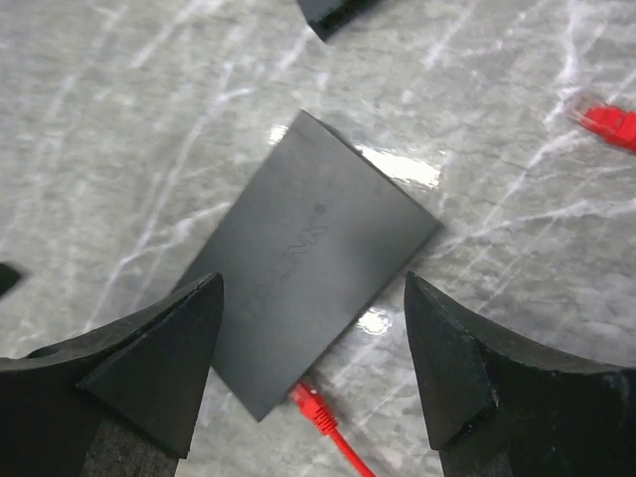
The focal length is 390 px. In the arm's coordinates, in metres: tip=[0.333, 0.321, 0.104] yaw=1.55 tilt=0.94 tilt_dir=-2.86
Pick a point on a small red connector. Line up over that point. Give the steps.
Small red connector: pixel (608, 121)
Spot straight below the gripper: (362, 271)
Offset right in the image ~ 0.113 m
Offset up in the image ~ 0.071 m
Image right, in the arm's axes = (cos(yaw), sin(yaw)) = (cos(1.55), sin(1.55)) = (0.021, 1.000)
Image up, in the arm's axes = (-sin(yaw), cos(yaw)) = (-1.000, 0.021)
Move = offset right * image right + offset up * image up = 0.113 * (0.021, 1.000) + 0.071 * (-1.000, 0.021) = (-0.069, 0.114) m
Goal = tip + move = (0.333, 0.321) + (-0.069, 0.114) = (0.264, 0.435) m
Length of the move = sqrt((-0.069)**2 + 0.114**2) = 0.133 m
Lined up before the move (within 0.02 m)? 0.133 >= 0.02, so no
